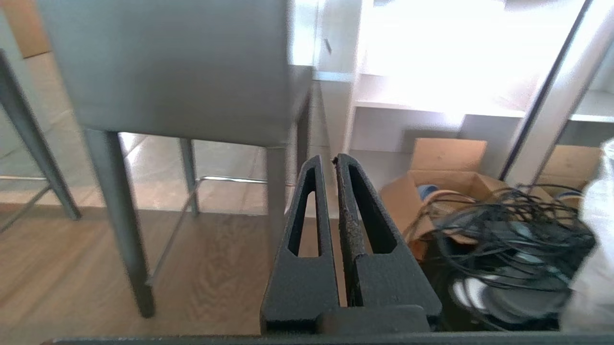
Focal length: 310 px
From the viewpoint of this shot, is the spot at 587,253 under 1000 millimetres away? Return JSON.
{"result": true}
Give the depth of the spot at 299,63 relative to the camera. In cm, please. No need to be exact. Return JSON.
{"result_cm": 49}
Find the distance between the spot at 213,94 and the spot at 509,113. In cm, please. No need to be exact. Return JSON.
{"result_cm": 88}
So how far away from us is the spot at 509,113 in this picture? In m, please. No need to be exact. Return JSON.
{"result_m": 0.92}
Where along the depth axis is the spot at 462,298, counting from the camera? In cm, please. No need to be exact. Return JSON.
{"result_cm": 56}
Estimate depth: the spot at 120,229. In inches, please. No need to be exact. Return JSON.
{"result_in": 25}
